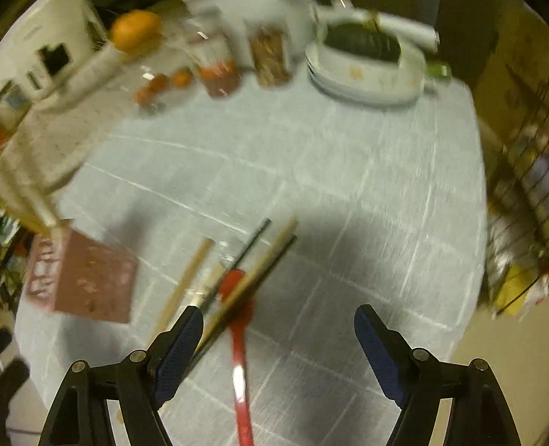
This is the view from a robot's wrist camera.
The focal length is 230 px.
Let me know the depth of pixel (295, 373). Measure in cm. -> Estimated at 15.3 cm.
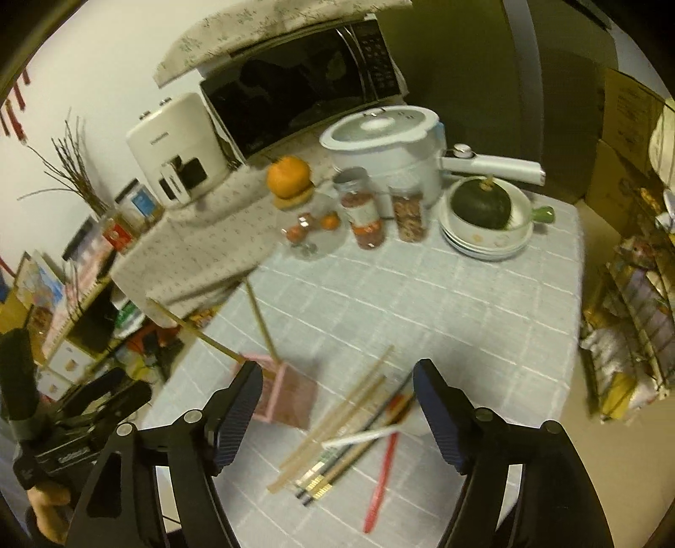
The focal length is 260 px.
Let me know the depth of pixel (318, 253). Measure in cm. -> Estimated at 51.6 cm.
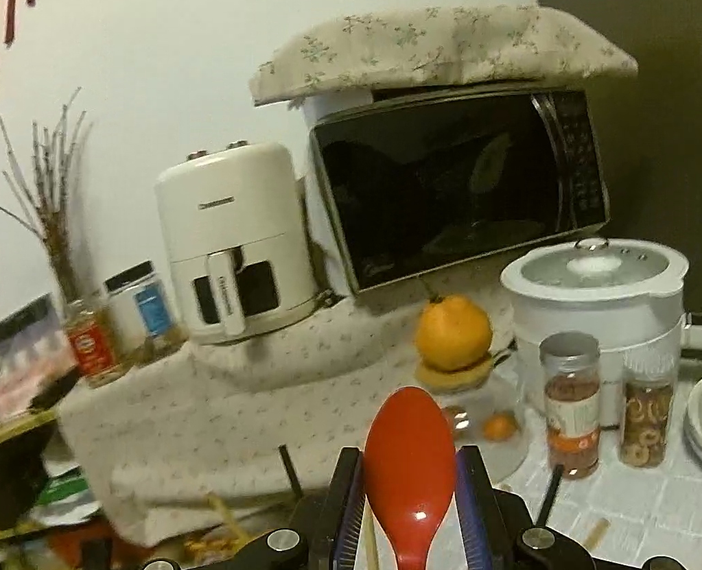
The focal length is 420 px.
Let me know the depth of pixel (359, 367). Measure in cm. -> Estimated at 65.5 cm.
